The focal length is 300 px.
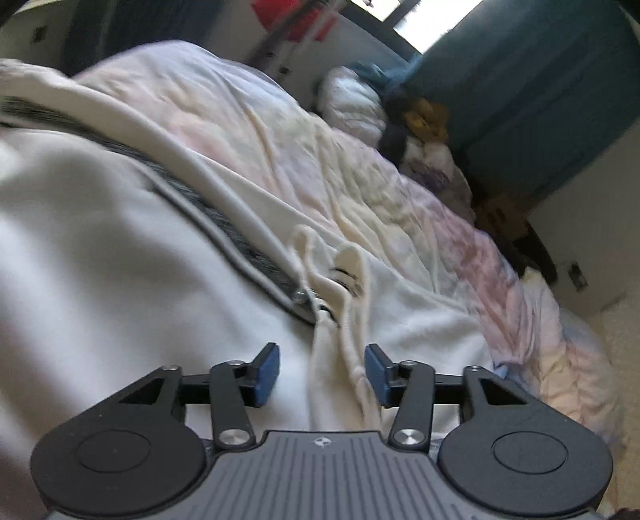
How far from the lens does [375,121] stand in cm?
103.1

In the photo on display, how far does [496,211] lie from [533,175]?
48.9 cm

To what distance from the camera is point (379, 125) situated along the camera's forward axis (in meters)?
1.036

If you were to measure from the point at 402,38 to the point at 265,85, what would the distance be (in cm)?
130.5

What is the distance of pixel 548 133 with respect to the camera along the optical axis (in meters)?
1.309

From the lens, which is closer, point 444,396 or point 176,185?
point 444,396

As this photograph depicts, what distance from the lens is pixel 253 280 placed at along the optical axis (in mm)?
214

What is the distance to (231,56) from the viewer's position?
3.758 ft

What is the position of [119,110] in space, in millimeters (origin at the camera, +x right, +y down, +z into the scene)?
(-145, -121, 152)

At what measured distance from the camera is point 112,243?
12.9cm

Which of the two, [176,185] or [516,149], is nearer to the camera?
[176,185]

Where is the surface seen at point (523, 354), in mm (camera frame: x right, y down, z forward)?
(496, 183, 600)

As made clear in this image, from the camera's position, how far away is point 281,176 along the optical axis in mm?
349

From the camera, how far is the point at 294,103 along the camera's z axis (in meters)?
0.465

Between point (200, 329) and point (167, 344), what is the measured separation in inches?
0.83

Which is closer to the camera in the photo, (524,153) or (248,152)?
(248,152)

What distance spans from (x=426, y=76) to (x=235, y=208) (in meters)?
1.424
